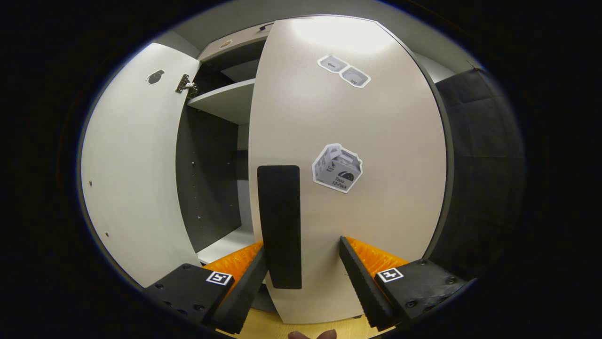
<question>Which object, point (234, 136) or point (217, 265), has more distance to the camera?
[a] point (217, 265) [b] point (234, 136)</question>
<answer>b</answer>
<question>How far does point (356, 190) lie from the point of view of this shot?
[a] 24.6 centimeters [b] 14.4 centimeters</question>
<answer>b</answer>
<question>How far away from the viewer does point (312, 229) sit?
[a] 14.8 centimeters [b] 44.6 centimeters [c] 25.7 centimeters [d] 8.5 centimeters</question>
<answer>a</answer>
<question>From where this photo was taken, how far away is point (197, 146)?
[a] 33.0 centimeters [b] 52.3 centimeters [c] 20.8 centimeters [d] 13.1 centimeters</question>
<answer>a</answer>
